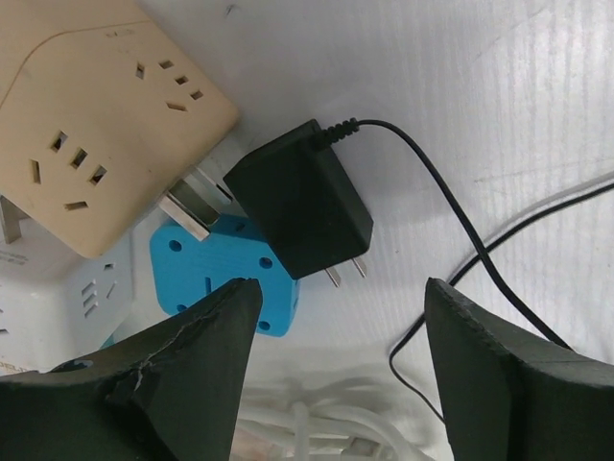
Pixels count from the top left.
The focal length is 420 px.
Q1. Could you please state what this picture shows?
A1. The picture shows a black power adapter with a cord lying on a pale surface beside beige, blue and white electrical items, with two dark gripper fingers in the foreground.

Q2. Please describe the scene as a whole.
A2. A black plug-in adapter with metal prongs lies near the centre of a light surface, and its thin black cord trails to the right. To its left are a beige block with outlet slots, a blue item with round holes and a white item with slots. Two dark gripper fingers reach in from the bottom edge, with pale cables visible between them.

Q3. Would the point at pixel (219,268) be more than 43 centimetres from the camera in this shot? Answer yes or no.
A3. no

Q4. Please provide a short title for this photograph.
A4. Power Adapter Among Socket Blocks

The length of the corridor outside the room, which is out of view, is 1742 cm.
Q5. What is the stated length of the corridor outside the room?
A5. 1742 cm

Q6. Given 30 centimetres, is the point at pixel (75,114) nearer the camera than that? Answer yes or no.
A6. yes

